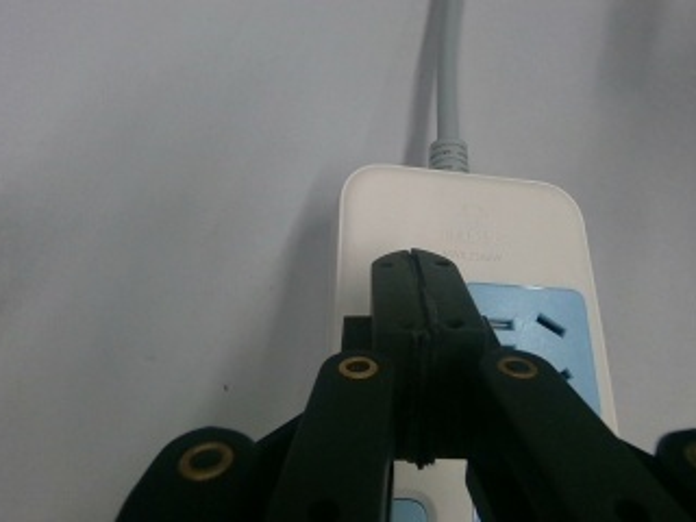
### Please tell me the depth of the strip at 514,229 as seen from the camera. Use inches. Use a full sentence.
The distance from the camera to the strip at 514,229 is 5.0 in.

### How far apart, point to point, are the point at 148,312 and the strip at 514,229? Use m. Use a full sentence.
The point at 148,312 and the strip at 514,229 sit about 0.105 m from each other.

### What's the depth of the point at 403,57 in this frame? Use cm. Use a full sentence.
The point at 403,57 appears at a camera distance of 18.1 cm.

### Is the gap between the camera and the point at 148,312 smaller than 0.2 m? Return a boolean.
True

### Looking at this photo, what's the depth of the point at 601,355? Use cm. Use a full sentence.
The camera sees the point at 601,355 at a depth of 11.8 cm.

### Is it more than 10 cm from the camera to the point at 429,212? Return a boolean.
True

